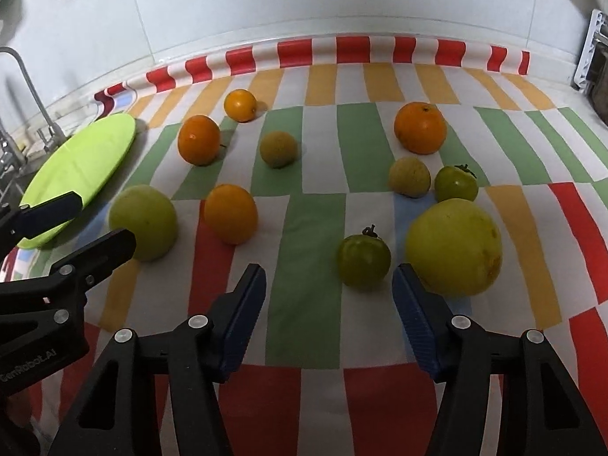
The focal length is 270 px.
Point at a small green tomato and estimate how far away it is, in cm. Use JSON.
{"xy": [363, 256], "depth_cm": 12.6}
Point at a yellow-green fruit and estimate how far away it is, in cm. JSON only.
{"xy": [454, 248], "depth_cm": 10.3}
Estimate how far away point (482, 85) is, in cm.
28.0
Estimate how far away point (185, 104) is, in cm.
29.1
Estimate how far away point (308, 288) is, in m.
0.14
